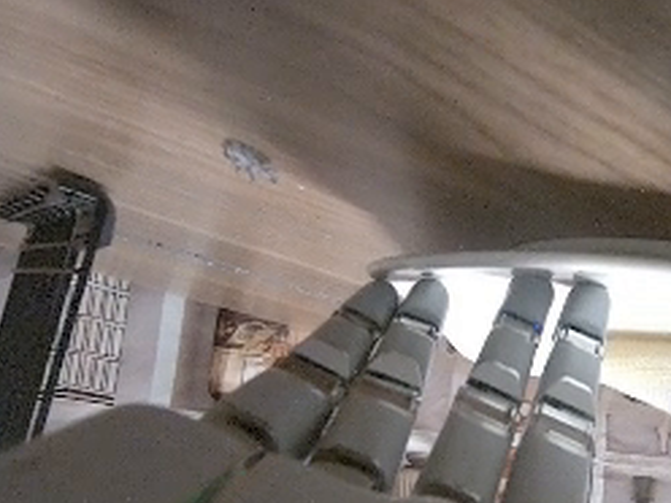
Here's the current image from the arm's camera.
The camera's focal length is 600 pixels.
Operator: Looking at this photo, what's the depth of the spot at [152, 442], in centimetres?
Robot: Roughly 7.2 centimetres.
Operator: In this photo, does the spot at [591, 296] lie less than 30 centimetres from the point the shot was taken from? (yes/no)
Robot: Yes.
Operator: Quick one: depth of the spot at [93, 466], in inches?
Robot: Roughly 2.7 inches.
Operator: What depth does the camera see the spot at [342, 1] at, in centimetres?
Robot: Roughly 6.9 centimetres.
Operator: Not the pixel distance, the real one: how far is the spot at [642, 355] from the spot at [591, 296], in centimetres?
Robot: Roughly 4.0 centimetres.
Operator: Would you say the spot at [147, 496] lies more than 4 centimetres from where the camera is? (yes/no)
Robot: Yes.
